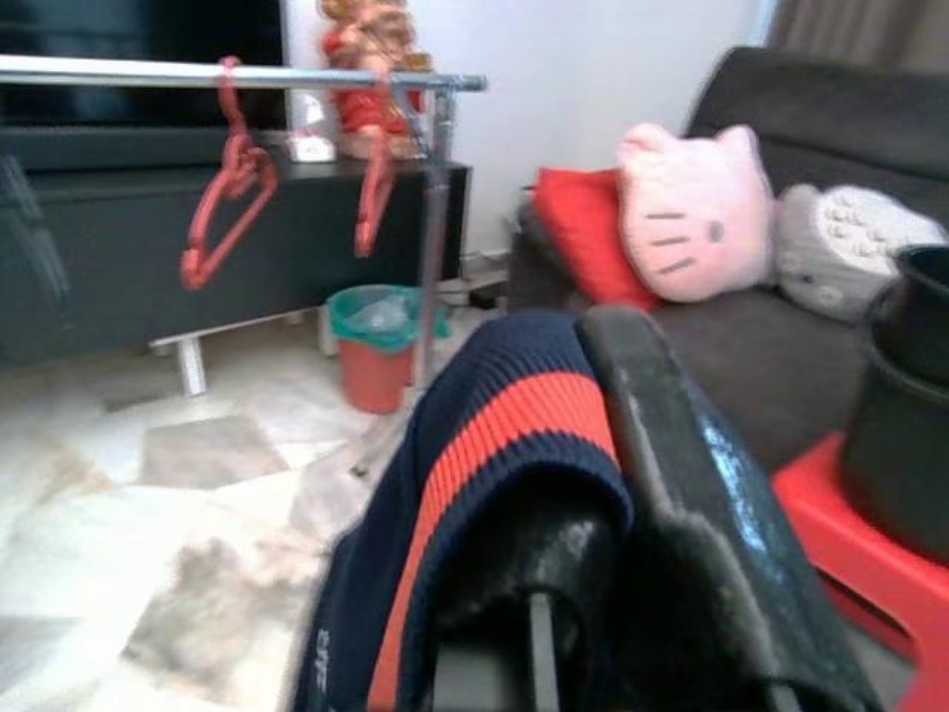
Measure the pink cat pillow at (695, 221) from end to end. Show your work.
Actual span: about 32.5 cm
Endpoints: (695, 140), (695, 300)
Apparent span = 300 - 140 = 160 px
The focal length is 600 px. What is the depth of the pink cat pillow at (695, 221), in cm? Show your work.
Distance from the camera = focal length * actual span / apparent span = 600 * 32.5 / 160 = 121.9 cm
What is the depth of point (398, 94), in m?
0.816
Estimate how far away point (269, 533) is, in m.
1.114
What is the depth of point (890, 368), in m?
0.652
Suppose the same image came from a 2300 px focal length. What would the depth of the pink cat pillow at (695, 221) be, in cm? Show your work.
Distance from the camera = focal length * actual span / apparent span = 2300 * 32.5 / 160 = 467.2 cm
